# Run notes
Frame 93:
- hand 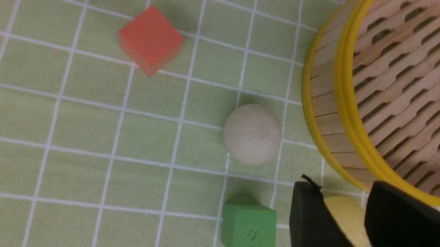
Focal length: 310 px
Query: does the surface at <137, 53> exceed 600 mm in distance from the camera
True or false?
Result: false
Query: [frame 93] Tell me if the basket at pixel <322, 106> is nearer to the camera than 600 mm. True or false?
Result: true
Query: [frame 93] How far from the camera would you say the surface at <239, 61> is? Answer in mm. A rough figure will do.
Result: approx. 300 mm
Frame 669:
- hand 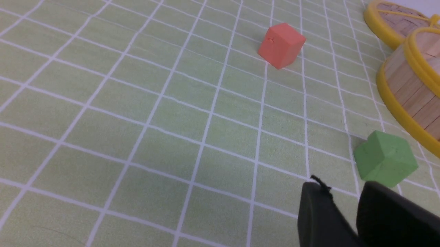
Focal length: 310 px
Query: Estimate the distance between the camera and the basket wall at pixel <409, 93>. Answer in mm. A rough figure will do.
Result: approx. 375 mm
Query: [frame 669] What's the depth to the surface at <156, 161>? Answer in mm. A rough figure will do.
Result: approx. 243 mm
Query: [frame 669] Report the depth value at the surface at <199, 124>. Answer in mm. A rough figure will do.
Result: approx. 284 mm
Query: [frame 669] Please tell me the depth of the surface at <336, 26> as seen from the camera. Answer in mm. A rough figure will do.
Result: approx. 542 mm
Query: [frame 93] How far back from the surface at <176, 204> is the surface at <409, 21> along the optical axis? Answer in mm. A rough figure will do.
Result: approx. 52 mm
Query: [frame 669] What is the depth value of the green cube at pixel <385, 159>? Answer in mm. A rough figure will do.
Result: approx. 281 mm
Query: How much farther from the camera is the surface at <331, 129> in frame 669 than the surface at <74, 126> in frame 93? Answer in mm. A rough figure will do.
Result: 86 mm
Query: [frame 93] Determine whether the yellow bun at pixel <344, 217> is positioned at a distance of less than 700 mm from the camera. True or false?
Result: true
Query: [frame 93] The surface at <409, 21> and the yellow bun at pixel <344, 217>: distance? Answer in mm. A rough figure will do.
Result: approx. 213 mm
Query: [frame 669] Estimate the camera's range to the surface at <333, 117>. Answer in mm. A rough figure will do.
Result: approx. 357 mm
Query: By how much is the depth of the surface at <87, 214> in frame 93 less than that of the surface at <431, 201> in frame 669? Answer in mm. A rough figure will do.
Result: 64 mm
